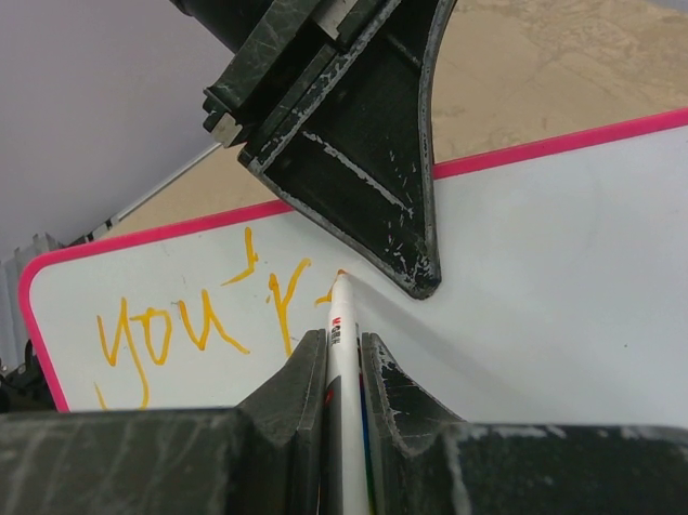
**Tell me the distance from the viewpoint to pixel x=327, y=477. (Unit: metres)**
0.091 metres.

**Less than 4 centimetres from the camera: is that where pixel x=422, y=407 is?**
No.

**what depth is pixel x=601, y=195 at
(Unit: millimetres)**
162 millimetres.

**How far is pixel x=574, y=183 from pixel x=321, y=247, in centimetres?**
9.6 centimetres.

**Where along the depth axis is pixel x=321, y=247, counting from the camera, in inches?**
7.4 inches.

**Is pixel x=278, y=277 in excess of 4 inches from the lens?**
Yes.

